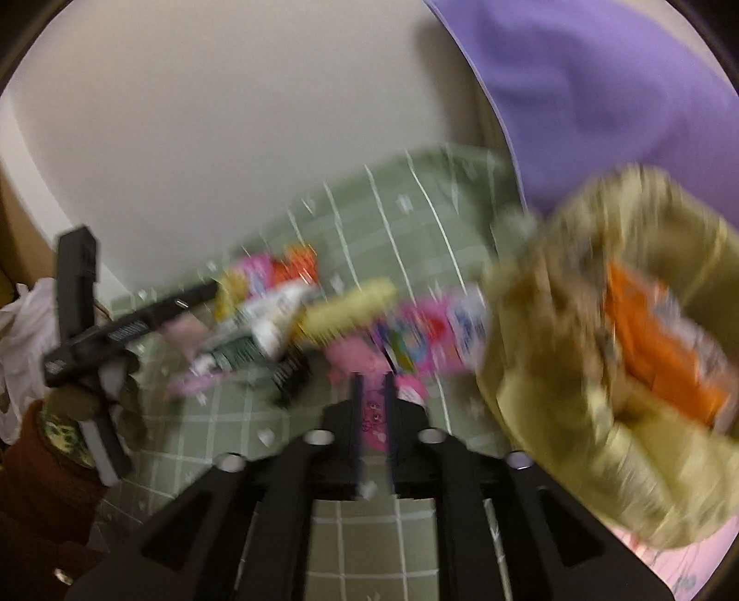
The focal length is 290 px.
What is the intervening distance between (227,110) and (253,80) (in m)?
0.044

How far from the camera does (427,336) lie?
0.218 metres

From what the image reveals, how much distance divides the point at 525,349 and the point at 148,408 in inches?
16.97

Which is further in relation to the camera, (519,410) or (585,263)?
(519,410)

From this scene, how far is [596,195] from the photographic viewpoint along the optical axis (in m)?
0.137

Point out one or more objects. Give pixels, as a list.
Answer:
- trash bag [619, 372]
- pink wrapper [372, 416]
- orange packet [661, 350]

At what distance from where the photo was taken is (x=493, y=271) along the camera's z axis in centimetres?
19.6

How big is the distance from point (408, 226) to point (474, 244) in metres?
0.064

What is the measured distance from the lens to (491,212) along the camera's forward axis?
0.262m

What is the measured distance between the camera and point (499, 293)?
0.179 m

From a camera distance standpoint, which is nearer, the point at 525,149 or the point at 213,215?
the point at 525,149

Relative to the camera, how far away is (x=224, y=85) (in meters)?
0.198

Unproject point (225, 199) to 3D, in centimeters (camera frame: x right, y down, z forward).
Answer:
(-17.8, -13.8, 30.4)

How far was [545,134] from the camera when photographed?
0.175 metres

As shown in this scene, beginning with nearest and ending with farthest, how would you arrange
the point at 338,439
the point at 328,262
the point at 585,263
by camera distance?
the point at 338,439
the point at 585,263
the point at 328,262

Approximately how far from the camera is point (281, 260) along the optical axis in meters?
0.283

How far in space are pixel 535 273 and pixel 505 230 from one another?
99 millimetres

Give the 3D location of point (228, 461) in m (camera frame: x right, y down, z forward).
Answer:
(-0.037, 0.040, 0.061)
